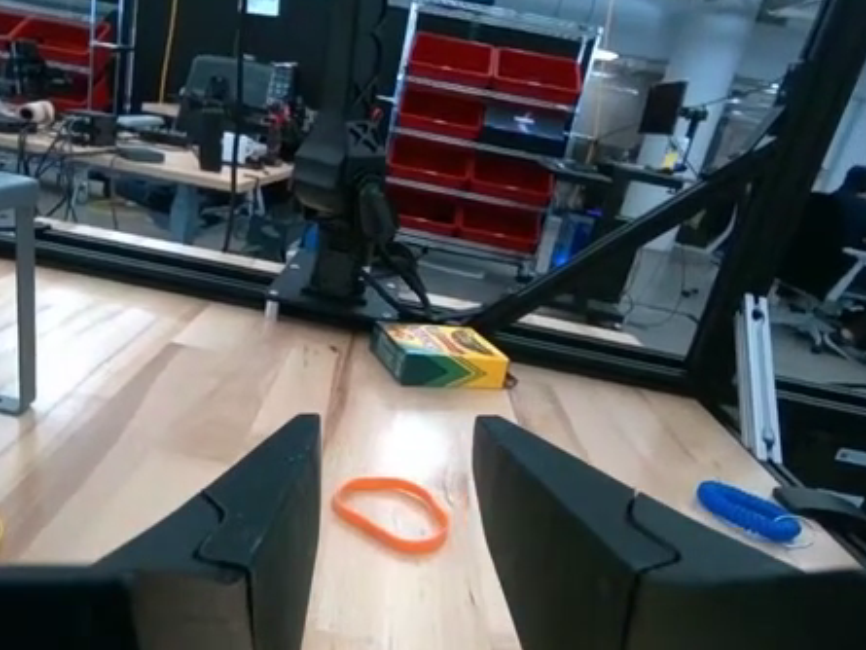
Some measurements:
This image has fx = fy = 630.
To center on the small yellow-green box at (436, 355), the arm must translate right.
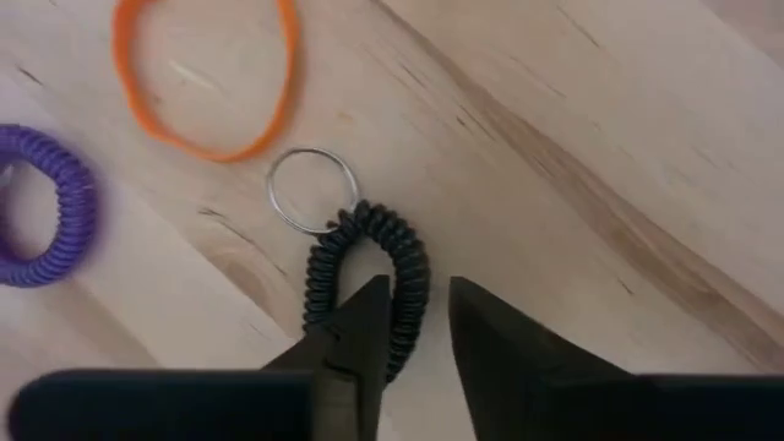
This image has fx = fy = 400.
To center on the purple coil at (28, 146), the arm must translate left.
